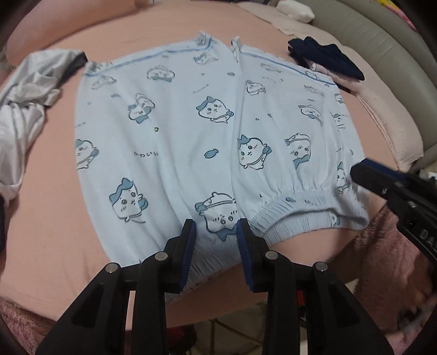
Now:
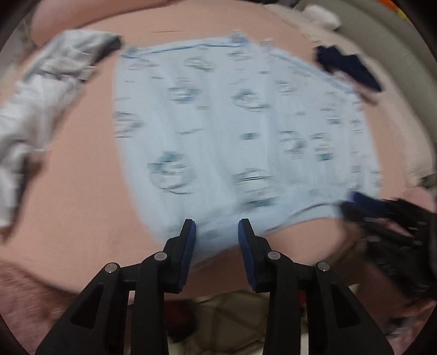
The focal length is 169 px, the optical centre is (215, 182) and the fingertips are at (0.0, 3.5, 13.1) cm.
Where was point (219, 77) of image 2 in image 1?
[183, 86]
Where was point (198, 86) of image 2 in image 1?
[160, 100]
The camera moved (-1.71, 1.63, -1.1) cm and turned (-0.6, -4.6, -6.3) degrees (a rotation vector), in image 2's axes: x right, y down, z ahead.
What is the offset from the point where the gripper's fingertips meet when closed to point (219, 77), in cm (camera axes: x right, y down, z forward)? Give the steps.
Same point in image 1: (183, 86)
Lens distortion: too large to triangulate
Depth ~ 18.7 cm
Right of the camera ~ 0.5 cm
Down from the camera ~ -13.5 cm
Offset = (right, down, depth) - fingertips = (0.5, -13.5, 18.7) - (0.0, 3.5, 13.1) = (0.5, -17.0, 5.6) cm
Between the fingers? no
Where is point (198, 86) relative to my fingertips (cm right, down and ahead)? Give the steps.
Same point in image 1: (160, 100)
Lens distortion: too large to triangulate
Depth ~ 17.5 cm
Right of the camera ~ -1.9 cm
Down from the camera ~ -11.2 cm
Offset = (right, down, depth) - fingertips = (-1.9, -11.2, 17.5) - (0.0, 3.5, 13.1) = (-1.9, -14.7, 4.4) cm
Between the fingers? no
